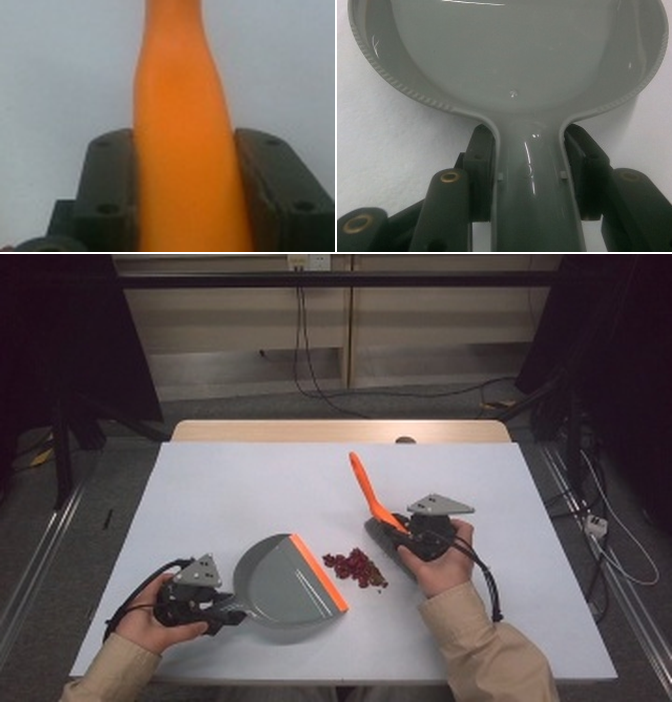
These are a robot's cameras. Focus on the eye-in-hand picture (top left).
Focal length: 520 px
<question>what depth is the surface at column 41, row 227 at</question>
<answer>17.3 cm</answer>
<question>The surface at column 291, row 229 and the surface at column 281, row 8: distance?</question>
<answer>20.0 cm</answer>
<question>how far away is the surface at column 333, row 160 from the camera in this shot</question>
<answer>19.4 cm</answer>
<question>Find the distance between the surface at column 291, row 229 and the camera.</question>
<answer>7.6 cm</answer>
